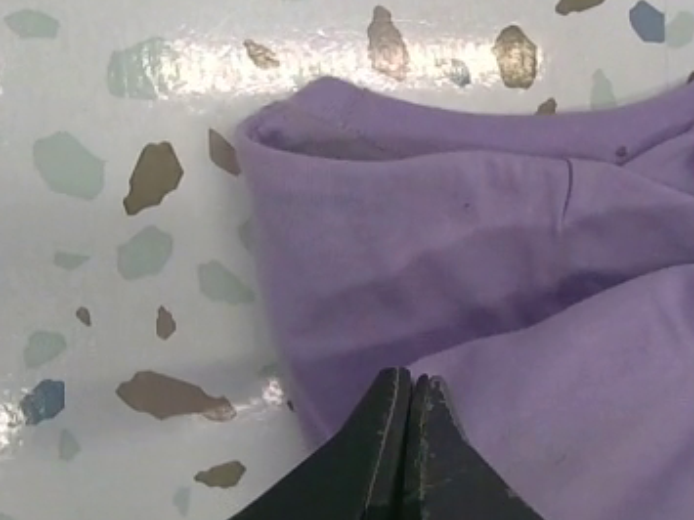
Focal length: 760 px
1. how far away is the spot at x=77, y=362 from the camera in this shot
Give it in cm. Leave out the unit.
20.9
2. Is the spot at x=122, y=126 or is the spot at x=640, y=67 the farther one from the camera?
spot at x=640, y=67
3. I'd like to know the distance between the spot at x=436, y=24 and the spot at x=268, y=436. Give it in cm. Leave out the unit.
12.9
